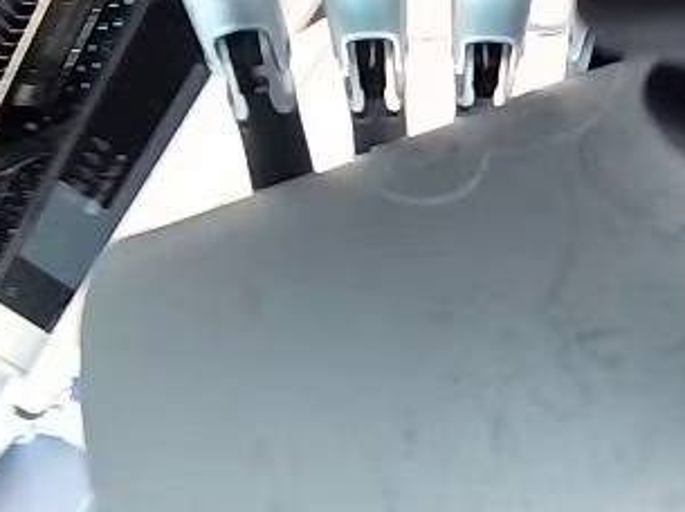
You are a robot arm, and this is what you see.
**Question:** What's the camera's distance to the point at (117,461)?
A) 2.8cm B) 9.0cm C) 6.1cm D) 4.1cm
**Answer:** B

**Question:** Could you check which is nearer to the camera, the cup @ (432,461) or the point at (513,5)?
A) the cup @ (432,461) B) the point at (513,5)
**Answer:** A

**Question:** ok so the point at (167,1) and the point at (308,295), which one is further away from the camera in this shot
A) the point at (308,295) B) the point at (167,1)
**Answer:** B

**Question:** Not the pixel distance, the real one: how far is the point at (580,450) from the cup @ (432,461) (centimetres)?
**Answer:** 1.7cm

